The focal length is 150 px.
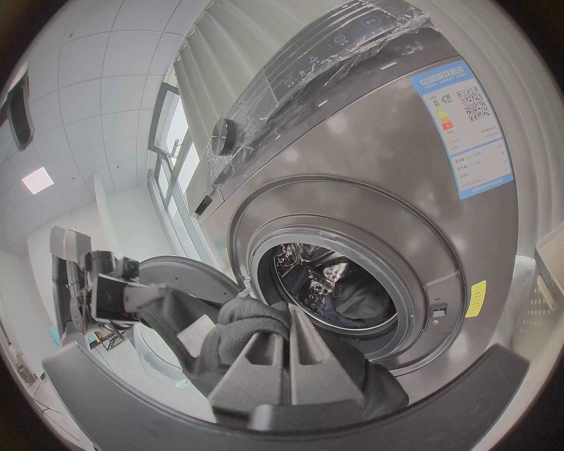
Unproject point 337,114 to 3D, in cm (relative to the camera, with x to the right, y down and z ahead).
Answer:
(5.3, -10.5, 12.1)

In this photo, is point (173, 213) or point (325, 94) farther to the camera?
point (173, 213)

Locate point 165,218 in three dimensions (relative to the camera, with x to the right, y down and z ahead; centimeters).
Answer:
(-250.5, -15.2, 277.8)

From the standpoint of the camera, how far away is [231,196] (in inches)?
10.43

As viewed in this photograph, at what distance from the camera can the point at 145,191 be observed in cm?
273.3

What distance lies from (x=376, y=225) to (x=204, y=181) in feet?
1.07

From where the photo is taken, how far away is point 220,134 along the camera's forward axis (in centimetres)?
20.4

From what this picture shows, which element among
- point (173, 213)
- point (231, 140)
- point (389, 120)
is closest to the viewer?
point (389, 120)

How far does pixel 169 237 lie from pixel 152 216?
0.65m

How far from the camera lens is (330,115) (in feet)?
0.41

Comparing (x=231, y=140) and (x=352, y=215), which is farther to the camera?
(x=231, y=140)

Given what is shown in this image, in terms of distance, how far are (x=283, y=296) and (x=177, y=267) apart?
0.28m

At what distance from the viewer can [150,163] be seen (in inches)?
97.81

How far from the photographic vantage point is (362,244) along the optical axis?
163mm

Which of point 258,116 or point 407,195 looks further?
point 258,116

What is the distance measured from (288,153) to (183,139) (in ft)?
7.51

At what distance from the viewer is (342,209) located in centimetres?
16.3

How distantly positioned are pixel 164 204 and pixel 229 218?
362.7 cm

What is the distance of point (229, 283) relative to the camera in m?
0.36

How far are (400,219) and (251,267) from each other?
283 mm

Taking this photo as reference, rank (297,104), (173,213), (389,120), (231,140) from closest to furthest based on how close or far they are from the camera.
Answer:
1. (389,120)
2. (297,104)
3. (231,140)
4. (173,213)

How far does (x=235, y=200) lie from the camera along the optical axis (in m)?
0.27

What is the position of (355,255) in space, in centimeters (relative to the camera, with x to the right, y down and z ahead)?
(8.6, 3.5, 16.8)
